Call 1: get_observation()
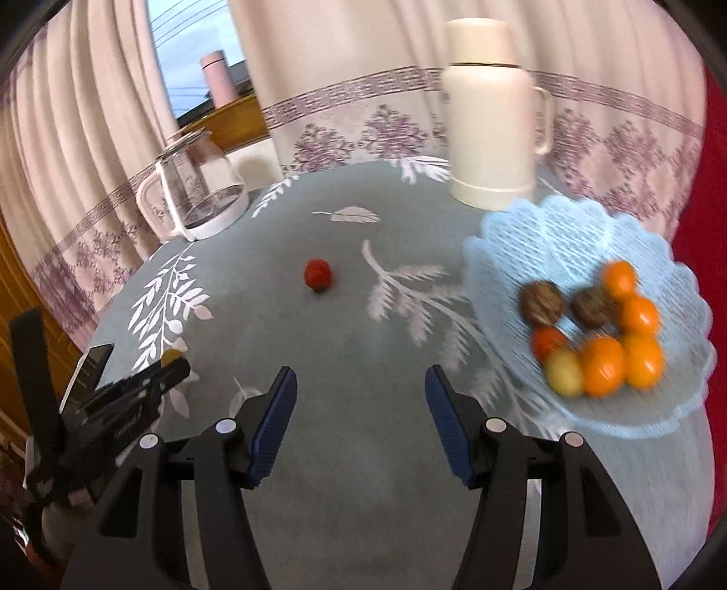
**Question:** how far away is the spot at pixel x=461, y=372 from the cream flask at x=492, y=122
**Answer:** 264 millimeters.

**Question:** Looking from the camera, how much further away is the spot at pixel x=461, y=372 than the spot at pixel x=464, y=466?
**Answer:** 113 millimeters.

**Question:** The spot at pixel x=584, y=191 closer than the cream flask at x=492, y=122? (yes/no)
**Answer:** No.

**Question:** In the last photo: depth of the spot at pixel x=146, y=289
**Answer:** 366 millimeters.

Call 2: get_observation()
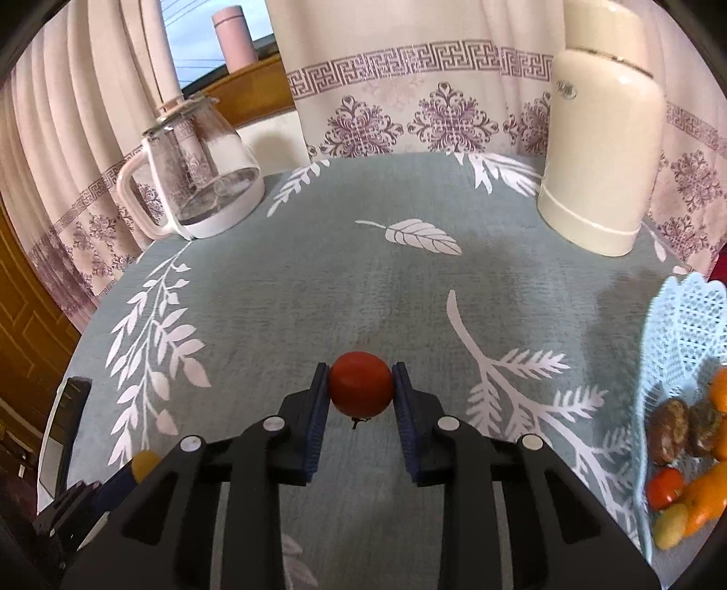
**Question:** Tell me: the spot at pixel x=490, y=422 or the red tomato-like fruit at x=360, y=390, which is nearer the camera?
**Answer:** The red tomato-like fruit at x=360, y=390.

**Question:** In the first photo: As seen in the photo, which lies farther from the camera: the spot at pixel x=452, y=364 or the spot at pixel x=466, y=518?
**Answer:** The spot at pixel x=452, y=364.

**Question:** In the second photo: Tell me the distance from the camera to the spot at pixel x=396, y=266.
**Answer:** 221 millimeters.

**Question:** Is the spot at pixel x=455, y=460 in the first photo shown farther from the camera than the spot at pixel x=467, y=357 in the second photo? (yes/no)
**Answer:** No.

